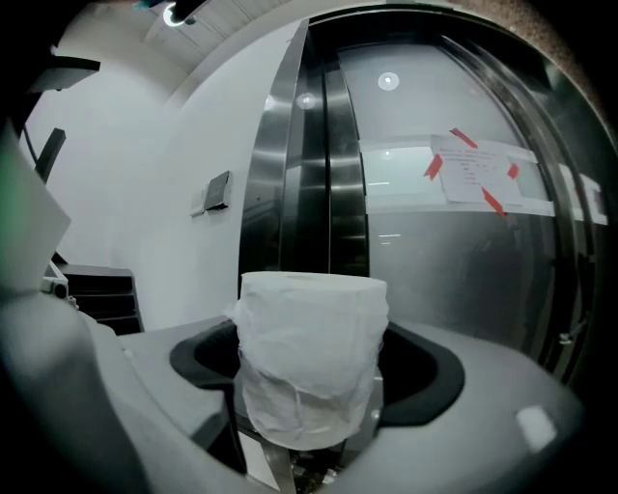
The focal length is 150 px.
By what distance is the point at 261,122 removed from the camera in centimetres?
23.0

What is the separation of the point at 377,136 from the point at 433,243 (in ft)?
1.164

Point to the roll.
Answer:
[312,357]

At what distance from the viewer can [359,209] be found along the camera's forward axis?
355 millimetres

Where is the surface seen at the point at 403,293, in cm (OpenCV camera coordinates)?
(22.2, 11.3, 30.5)

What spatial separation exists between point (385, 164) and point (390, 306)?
1.240 feet

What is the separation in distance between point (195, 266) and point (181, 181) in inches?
15.13

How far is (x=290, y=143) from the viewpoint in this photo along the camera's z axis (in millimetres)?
199

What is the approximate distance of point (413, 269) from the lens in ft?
0.994

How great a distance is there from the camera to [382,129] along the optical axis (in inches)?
14.24

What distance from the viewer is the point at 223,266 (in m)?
0.289

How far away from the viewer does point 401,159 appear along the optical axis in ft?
1.105

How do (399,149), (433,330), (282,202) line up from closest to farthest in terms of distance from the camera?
1. (282,202)
2. (433,330)
3. (399,149)

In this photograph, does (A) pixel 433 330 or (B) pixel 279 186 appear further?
(A) pixel 433 330

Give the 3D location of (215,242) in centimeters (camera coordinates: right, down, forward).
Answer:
(-22.2, -0.9, 31.0)

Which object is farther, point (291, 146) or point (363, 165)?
point (363, 165)

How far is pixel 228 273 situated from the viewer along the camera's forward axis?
0.917 feet

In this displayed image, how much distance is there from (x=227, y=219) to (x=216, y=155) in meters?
0.247
